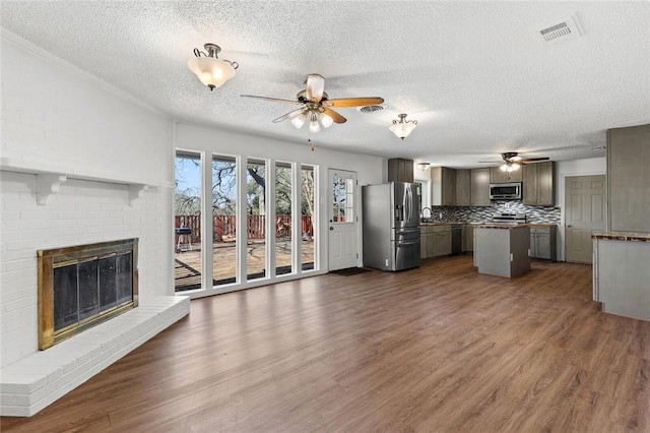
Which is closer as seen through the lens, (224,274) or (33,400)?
(33,400)

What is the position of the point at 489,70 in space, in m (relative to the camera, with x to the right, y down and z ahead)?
(1.42, -1.26, 2.76)

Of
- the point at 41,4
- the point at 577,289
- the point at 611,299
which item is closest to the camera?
the point at 41,4

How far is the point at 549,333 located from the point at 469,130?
3.00 m

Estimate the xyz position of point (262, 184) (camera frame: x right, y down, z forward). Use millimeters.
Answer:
(-1097, -562, 5605)

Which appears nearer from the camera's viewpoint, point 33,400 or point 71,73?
point 33,400

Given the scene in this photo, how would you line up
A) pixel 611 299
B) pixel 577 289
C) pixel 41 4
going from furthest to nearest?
pixel 577 289 → pixel 611 299 → pixel 41 4

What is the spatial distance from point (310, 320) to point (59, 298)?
7.36 ft

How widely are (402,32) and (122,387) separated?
308 centimetres

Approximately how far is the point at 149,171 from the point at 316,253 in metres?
3.23

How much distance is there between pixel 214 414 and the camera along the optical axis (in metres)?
1.89

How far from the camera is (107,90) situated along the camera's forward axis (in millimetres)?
3123

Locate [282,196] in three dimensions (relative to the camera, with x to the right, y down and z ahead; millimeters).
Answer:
(-797, -374, 6031)

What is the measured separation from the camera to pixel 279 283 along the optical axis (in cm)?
534

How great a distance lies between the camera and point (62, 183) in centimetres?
265

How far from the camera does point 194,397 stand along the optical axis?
6.77ft

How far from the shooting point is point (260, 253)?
23.2 feet

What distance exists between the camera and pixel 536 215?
8.01 metres

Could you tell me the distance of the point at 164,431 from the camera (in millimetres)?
1742

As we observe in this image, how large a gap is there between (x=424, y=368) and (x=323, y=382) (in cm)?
79

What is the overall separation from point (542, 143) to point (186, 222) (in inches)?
249

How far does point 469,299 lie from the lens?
435 centimetres

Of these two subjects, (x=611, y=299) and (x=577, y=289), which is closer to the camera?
(x=611, y=299)
